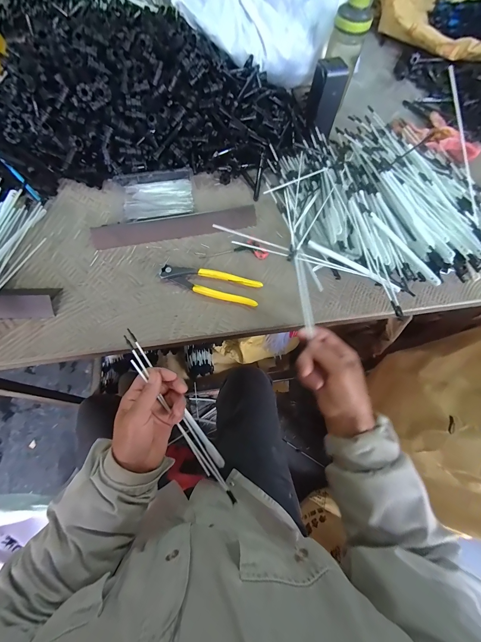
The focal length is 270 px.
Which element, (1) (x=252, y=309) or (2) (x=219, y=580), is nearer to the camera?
(2) (x=219, y=580)

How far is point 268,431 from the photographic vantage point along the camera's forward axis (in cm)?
56.3

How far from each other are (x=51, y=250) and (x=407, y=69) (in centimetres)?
102.4

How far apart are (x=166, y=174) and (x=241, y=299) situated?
0.301m

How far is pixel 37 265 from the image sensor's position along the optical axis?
440 mm

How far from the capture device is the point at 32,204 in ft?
1.615

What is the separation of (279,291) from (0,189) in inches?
19.02

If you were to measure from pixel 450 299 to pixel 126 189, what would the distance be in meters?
0.623

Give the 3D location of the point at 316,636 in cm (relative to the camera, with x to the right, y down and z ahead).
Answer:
(4.6, 19.3, 16.3)

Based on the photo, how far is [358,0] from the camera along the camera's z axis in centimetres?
50.1

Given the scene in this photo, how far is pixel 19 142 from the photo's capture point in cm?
50.4

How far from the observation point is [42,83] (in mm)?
475

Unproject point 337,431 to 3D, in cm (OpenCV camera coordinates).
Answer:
(12.0, 13.6, 32.9)

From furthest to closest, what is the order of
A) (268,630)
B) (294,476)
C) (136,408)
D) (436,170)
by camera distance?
(294,476) → (436,170) → (136,408) → (268,630)

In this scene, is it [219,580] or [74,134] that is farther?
[74,134]

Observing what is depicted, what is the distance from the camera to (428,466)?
2.059 ft

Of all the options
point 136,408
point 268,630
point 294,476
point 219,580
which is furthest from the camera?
point 294,476

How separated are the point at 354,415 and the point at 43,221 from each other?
58.5cm

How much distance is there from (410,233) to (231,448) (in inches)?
19.90

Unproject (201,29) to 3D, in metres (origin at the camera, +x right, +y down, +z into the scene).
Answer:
(-0.081, -0.604, 0.551)

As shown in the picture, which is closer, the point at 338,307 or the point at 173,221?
the point at 338,307

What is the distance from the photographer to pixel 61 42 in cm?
46.3

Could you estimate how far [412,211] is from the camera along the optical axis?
1.366 feet
